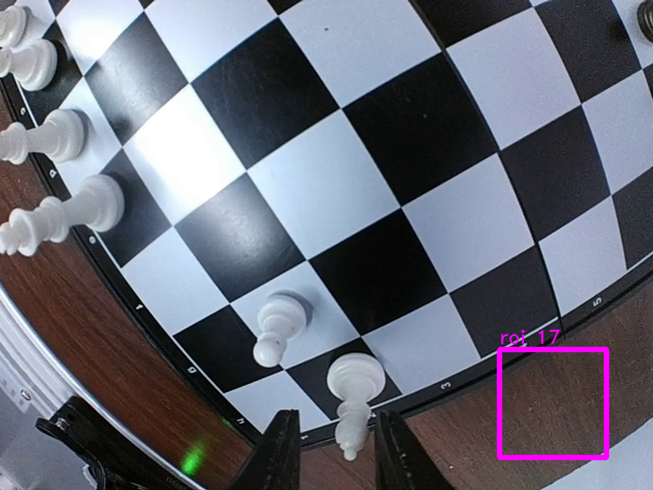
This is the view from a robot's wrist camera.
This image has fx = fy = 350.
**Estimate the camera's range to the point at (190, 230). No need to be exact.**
I'd estimate 0.10 metres.

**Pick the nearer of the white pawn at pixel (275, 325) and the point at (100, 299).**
Pretty sure it's the white pawn at pixel (275, 325).

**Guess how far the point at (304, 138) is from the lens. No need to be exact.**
The camera is 0.09 metres from the point at (304, 138).

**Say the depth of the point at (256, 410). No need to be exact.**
About 0.13 metres from the camera.

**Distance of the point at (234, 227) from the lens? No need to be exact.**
Maybe 0.10 metres.

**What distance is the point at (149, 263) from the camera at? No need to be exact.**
Somewhere near 0.11 metres.

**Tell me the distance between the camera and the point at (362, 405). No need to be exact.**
0.10 metres or so.

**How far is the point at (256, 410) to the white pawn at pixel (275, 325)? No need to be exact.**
Roughly 0.05 metres.

